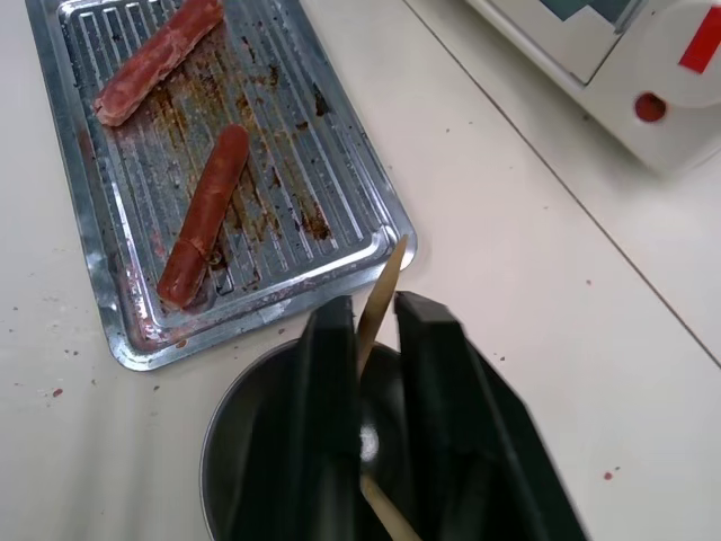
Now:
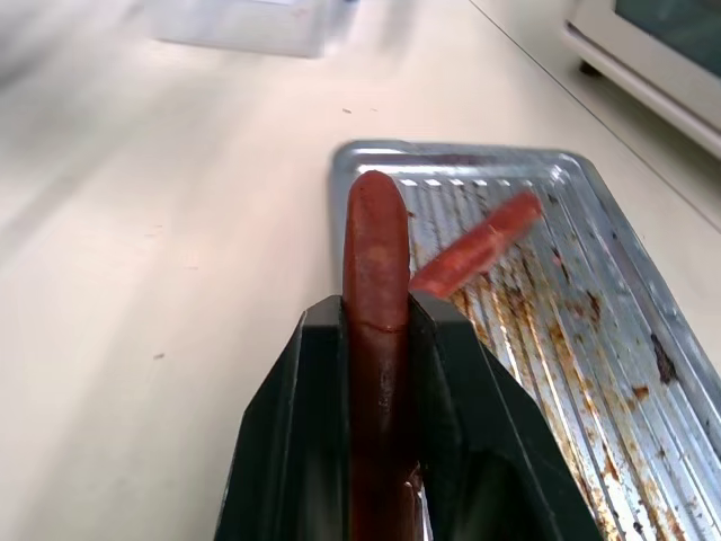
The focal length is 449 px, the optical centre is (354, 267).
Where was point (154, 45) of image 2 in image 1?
out of view
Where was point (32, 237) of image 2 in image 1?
out of view
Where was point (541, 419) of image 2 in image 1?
on the gripper
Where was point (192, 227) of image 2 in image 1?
out of view
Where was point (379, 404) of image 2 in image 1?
moved
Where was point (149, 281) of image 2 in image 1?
out of view
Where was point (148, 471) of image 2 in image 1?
out of view
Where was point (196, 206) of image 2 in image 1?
out of view
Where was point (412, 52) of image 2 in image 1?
out of view
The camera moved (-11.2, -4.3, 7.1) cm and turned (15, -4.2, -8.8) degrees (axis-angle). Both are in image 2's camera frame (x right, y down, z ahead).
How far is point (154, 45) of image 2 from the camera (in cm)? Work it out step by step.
Match in image 1: out of view, so can't triangulate
Depth: about 30.6 cm
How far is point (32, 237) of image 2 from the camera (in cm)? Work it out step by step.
Match in image 1: out of view, so can't triangulate
Depth: about 20.7 cm
